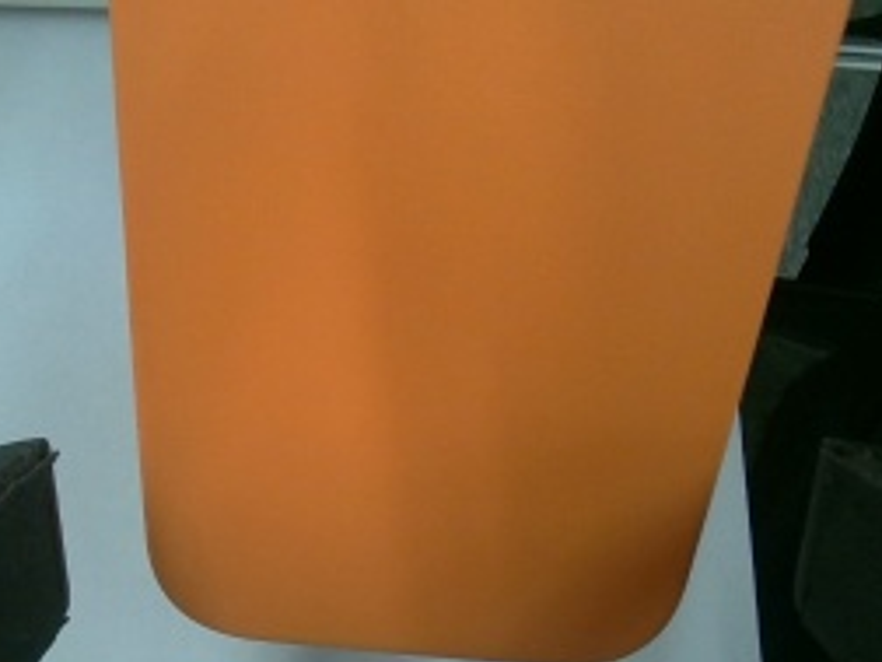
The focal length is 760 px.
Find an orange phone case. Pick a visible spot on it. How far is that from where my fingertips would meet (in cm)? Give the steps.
Where the fingertips would meet: pixel (415, 470), depth ≈ 11.4 cm
Orange phone case: pixel (460, 187), depth ≈ 7.6 cm
Ahead = object depth − fingertip depth = 7.6 − 11.4 = -3.8 cm
Right of the fingertips ≈ 0.1 cm
Down from the fingertips ≈ -3.1 cm
Straight-line distance = √(ahead² + right² + down²) = √((-3.8)² + 0.1² + (-3.1)²) = 4.9 cm
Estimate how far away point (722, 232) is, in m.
0.08
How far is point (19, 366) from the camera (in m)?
0.20
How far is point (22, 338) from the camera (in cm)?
19.9
